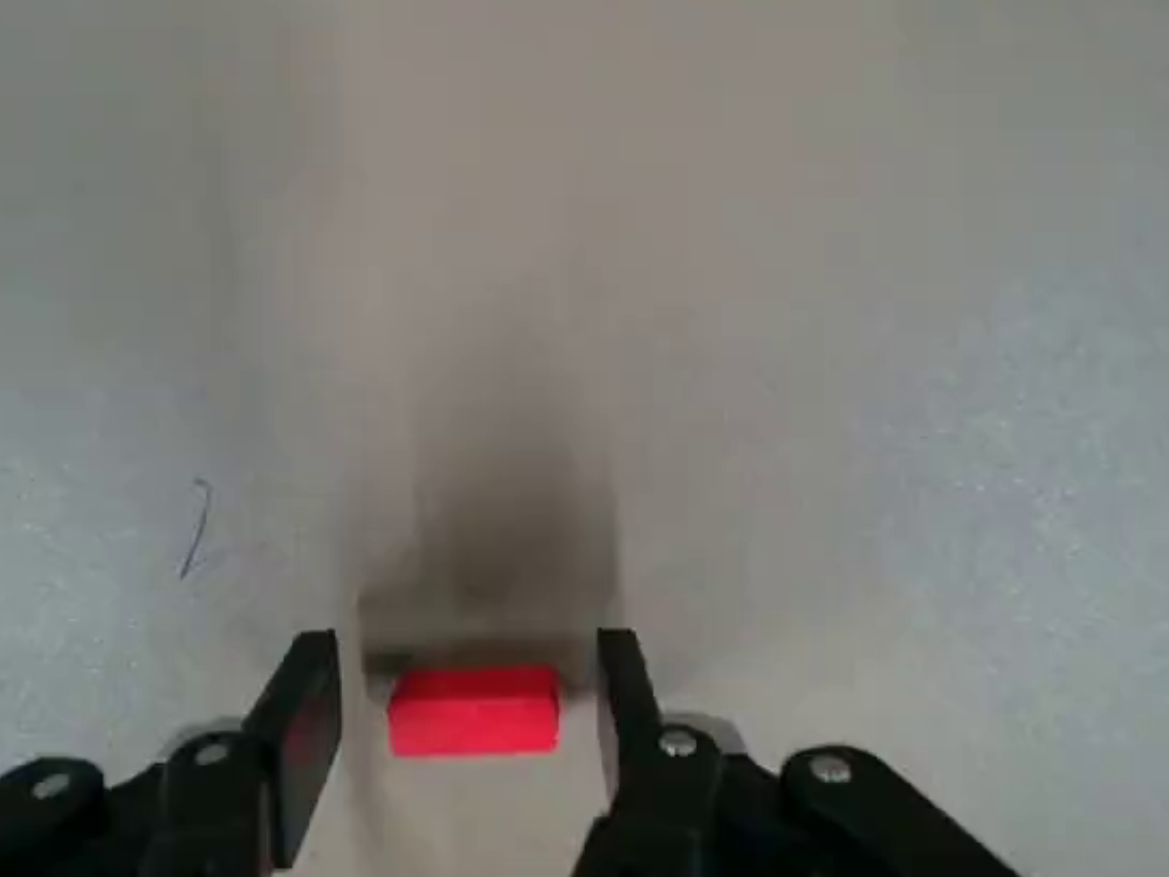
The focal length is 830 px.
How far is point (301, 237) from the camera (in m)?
0.156
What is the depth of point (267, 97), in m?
0.153
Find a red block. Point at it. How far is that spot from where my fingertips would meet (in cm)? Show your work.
Where the fingertips would meet: pixel (472, 665), depth ≈ 15.6 cm
Red block: pixel (460, 712), depth ≈ 15.2 cm
Ahead = object depth - fingertip depth = 15.2 - 15.6 = -0.4 cm
Right of the fingertips ≈ -0.2 cm
Down from the fingertips ≈ 0.8 cm
Total distance = sqrt(ahead^2 + right^2 + down^2) = sqrt((-0.4)^2 + (-0.2)^2 + 0.8^2) = 0.9 cm
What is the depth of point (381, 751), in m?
0.165
